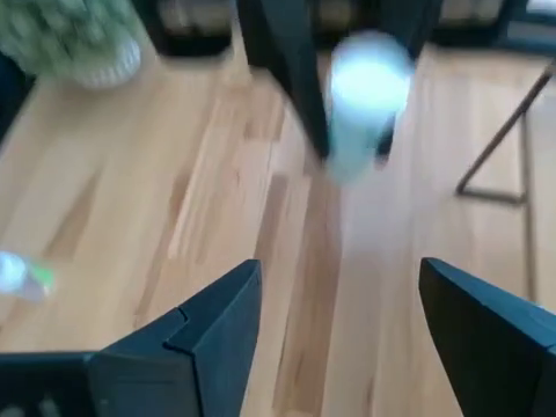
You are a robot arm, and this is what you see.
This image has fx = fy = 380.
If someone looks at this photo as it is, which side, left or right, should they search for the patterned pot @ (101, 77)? left
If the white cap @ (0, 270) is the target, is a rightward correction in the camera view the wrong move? yes
